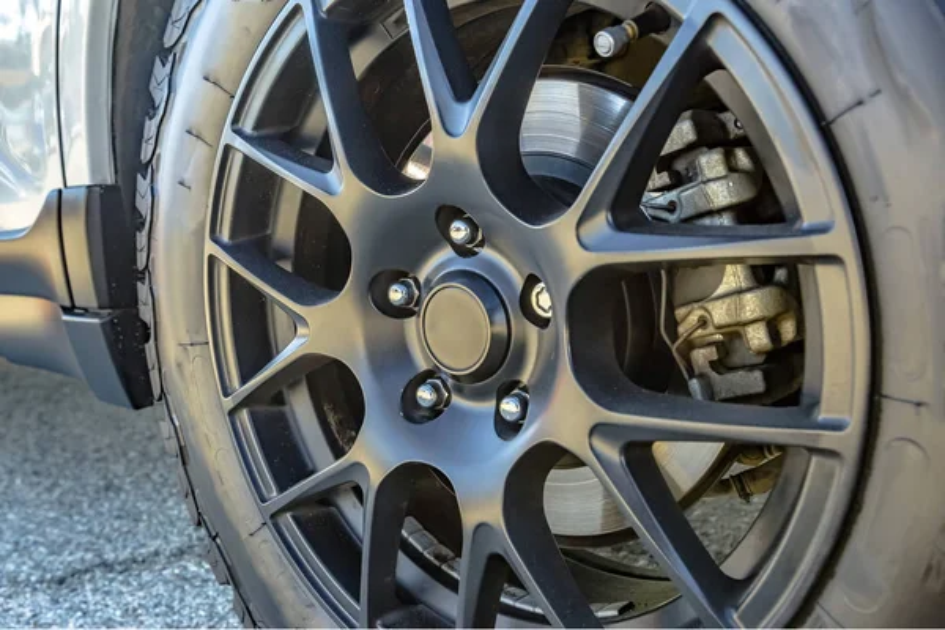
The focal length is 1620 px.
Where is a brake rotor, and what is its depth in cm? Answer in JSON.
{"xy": [564, 169], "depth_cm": 106.2}
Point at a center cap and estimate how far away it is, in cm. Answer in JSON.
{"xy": [466, 328], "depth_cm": 101.0}
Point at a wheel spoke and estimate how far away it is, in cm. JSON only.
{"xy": [709, 244], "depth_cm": 89.2}
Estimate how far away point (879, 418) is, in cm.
85.0
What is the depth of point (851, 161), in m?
0.846
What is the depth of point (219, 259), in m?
1.129
